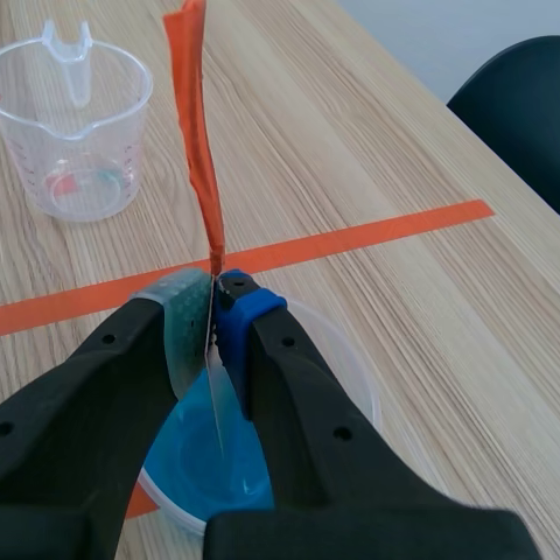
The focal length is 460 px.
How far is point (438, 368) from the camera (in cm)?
28.3
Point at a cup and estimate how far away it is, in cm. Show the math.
Location: (68, 104)
Edge pixels: (41, 35), (123, 207)
Size in the image = sqrt((123 - 41)**2 + (207 - 35)**2) = 191 px
Actual size ~ 11.3 cm
Distance from the camera = focal length * actual size / size in the image = 460 * 11.3 / 191 = 27.2 cm
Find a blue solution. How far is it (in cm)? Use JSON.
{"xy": [205, 481], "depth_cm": 20.8}
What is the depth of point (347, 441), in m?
0.06
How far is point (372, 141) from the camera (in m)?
0.41
